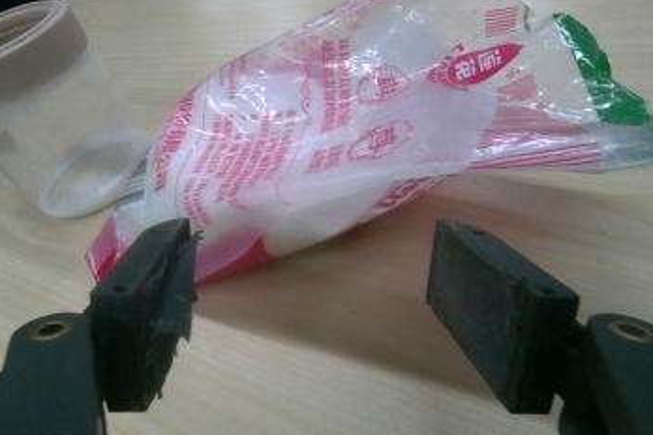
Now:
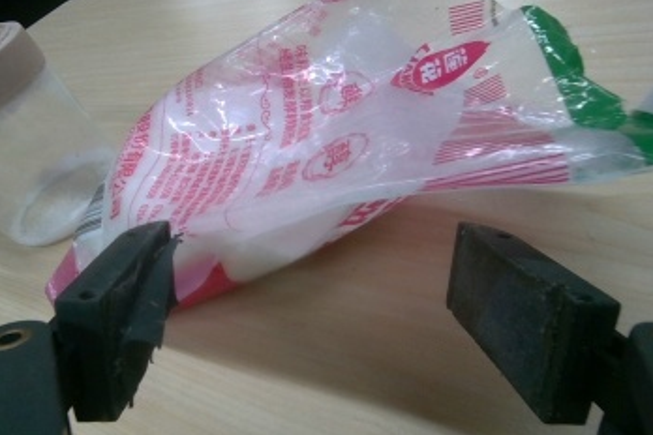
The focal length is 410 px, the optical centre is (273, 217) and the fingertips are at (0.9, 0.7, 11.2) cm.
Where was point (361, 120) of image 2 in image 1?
[399, 110]
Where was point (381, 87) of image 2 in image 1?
[418, 81]
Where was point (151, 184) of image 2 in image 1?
[196, 160]
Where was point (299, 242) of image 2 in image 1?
[339, 219]
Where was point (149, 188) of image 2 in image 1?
[194, 163]
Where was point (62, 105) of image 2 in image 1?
[100, 84]
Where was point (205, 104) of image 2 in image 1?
[247, 88]
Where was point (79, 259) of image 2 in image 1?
[119, 229]
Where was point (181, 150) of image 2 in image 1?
[223, 130]
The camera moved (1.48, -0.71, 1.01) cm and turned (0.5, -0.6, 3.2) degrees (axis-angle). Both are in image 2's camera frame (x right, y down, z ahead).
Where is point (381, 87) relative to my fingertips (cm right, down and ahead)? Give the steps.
In image 1: (418, 81)
Lens distortion: small
Corrected for the turn = (418, 81) rotated by (-0.5, 0.6, -3.2) degrees = (415, 76)
Parallax in x = 415 - 381 = 34 px
Pixels from centre = 415 - 273 = 142 px
Depth = (focal length * move right - pixels from centre * move ahead) / parallax = (410 * 1.48 - 142 * 1.01) / 34 = (606.8 - 143.42) / 34 = 463.38 / 34 = 13.6 cm
Right of the camera = (x - centre x) * depth / focal length = (381 - 273) * 13.6 / 410 = 3.6 cm
Down from the camera = (y - centre y) * depth / focal length = (87 - 217) * 13.6 / 410 = -4.3 cm
Offset = (right, down, depth) - fingertips = (3.6, -4.3, 13.6) - (0.9, 0.7, 11.2) = (2.7, -5.0, 2.4) cm
Between the fingers? no
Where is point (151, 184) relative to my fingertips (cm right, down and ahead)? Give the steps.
In image 1: (196, 160)
Lens distortion: small
Corrected for the turn = (196, 160) rotated by (-0.5, 0.6, -3.2) degrees = (198, 168)
Parallax in x = 198 - 151 = 47 px
Pixels from centre = 198 - 273 = -75 px
Depth = (focal length * move right - pixels from centre * move ahead) / parallax = (410 * 1.48 - (-75) * 1.01) / 47 = (606.8 - (-75.75)) / 47 = 682.55 / 47 = 14.5 cm
Right of the camera = (x - centre x) * depth / focal length = (151 - 273) * 14.5 / 410 = -4.3 cm
Down from the camera = (y - centre y) * depth / focal length = (184 - 217) * 14.5 / 410 = -1.2 cm
Offset = (right, down, depth) - fingertips = (-4.3, -1.2, 14.5) - (0.9, 0.7, 11.2) = (-5.2, -1.9, 3.3) cm
Between the fingers? no
